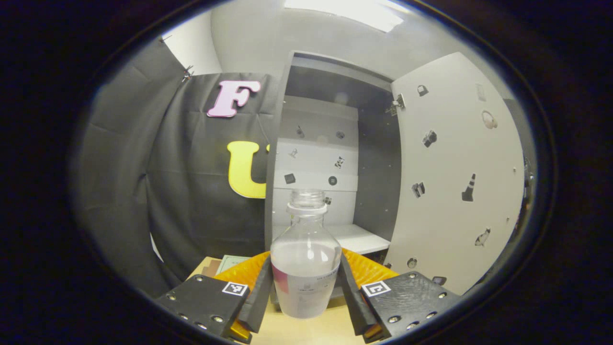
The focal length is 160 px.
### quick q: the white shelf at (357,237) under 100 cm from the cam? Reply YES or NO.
YES

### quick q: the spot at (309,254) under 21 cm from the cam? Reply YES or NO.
YES

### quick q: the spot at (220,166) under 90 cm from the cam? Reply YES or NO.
YES

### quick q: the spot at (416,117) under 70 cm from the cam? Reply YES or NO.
YES

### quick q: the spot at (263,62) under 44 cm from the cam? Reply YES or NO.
NO

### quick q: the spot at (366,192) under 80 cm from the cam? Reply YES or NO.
YES

